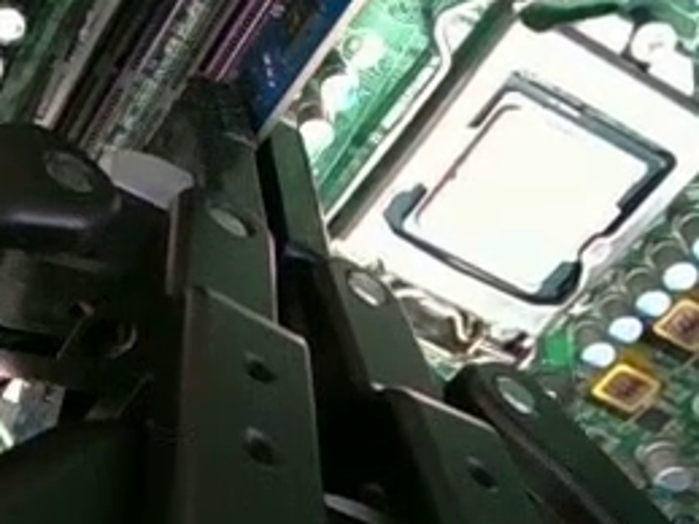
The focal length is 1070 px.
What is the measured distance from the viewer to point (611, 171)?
0.649 ft

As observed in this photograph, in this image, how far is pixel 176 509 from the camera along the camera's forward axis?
0.077 m

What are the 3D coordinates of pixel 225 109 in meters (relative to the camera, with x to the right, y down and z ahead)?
(-0.019, -0.024, 0.164)

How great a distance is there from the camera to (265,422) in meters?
0.091

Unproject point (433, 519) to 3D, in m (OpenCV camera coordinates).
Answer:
(0.007, 0.022, 0.094)

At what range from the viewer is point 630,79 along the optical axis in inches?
7.41

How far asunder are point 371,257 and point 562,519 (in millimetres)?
93

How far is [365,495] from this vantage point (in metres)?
0.107

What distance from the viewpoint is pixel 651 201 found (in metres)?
0.200

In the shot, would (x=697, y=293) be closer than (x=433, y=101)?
No

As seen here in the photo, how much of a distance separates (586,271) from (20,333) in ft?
0.407

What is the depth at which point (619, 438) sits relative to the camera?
243mm

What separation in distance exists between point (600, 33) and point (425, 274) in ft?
0.175

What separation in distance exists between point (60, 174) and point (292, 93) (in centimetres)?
6.1

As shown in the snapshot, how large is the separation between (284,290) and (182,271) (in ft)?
0.084

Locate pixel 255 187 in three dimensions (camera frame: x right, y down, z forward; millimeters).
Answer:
(-13, -10, 144)

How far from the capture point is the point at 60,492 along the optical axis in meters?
0.081

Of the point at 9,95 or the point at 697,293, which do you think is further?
the point at 697,293

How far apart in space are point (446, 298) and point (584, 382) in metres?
0.038

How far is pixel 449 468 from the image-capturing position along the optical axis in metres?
0.100

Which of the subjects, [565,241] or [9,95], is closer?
[9,95]
